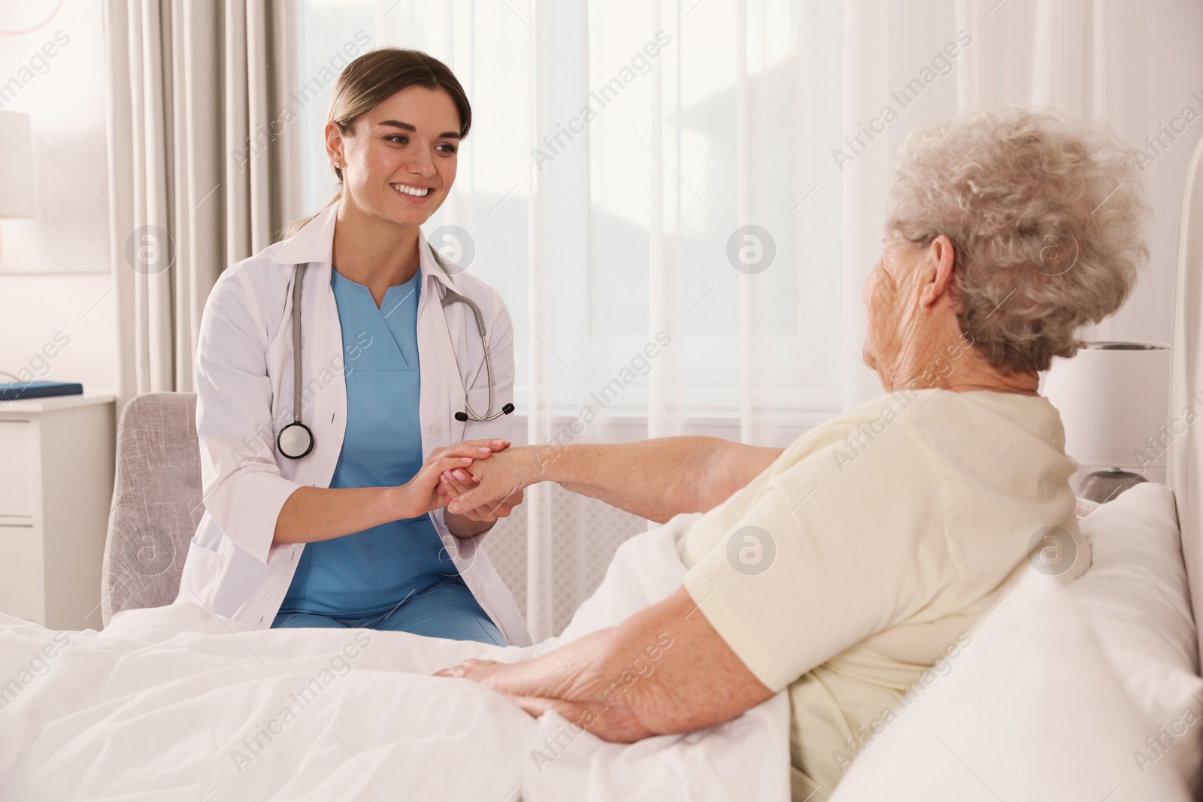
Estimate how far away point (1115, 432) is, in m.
1.663
